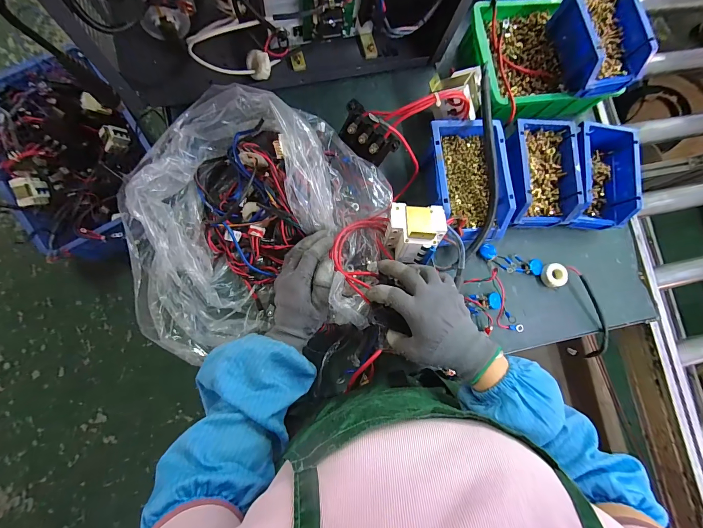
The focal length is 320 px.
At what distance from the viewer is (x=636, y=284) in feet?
1.912

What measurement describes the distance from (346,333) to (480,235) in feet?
0.844

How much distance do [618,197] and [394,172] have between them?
39.8cm

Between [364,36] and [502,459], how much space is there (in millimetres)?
621

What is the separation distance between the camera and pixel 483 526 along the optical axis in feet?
0.608

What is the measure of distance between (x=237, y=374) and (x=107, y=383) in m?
1.080

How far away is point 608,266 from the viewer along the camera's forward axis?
1.913ft

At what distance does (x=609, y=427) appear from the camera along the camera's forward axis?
1.173 metres

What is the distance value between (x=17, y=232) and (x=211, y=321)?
1231 millimetres

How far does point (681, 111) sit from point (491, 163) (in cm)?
154.8

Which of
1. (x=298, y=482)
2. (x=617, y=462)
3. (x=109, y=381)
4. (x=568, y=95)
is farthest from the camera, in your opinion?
(x=109, y=381)

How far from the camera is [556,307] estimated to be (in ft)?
1.857

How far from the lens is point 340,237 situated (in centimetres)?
45.6

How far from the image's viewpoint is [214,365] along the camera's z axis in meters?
0.370

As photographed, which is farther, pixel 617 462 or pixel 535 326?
pixel 535 326

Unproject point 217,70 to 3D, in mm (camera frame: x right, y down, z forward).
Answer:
(-207, -299, 498)

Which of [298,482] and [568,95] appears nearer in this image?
[298,482]

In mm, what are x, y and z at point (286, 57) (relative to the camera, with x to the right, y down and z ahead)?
(-107, -342, 533)

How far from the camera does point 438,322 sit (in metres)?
0.371

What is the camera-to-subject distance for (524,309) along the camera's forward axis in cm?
55.4

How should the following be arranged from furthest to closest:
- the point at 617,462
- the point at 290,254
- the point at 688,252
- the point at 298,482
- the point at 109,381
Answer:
the point at 688,252, the point at 109,381, the point at 290,254, the point at 617,462, the point at 298,482

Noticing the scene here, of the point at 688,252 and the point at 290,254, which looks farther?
the point at 688,252

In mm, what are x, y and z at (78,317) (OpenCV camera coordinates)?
(-963, 188, 1136)
